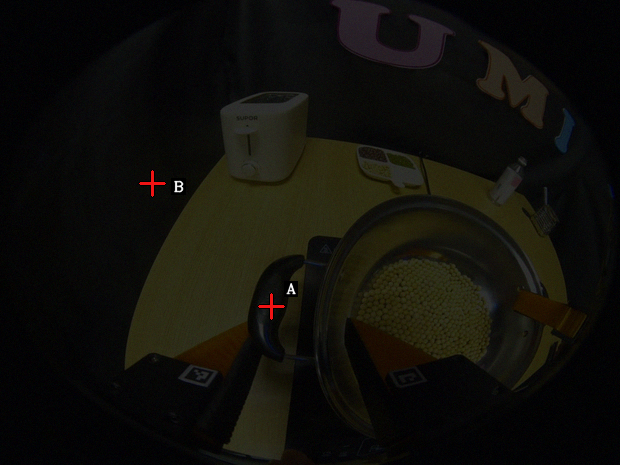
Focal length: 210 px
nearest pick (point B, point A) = point A
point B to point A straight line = 14 inches
